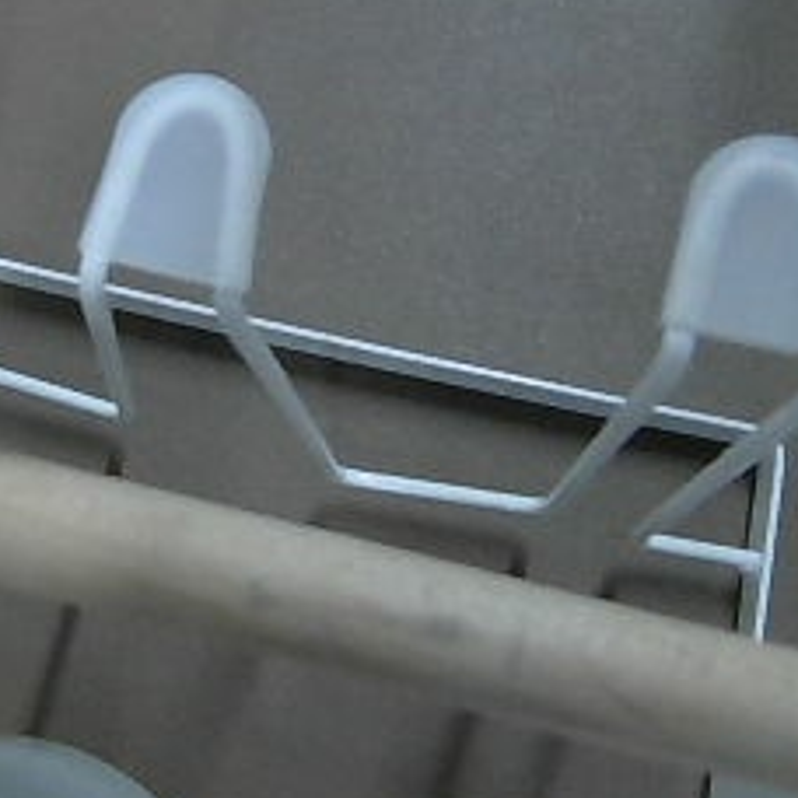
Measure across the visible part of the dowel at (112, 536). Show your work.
Real size ≈ 1.2 cm
Endpoints: (96, 604), (125, 485)
Apparent size = √((125 - 96)² + (604 - 485)²) = 122 px
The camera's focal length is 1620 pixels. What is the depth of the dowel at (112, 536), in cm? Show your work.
Distance from the camera = focal length × real size / apparent size = 1620 × 1.2 / 122 = 15.9 cm
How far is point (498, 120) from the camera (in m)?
0.36
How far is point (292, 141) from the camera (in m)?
0.36
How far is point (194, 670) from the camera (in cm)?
32.6
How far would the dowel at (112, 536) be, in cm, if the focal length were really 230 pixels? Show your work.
Distance from the camera = focal length × real size / apparent size = 230 × 1.2 / 122 = 2.3 cm
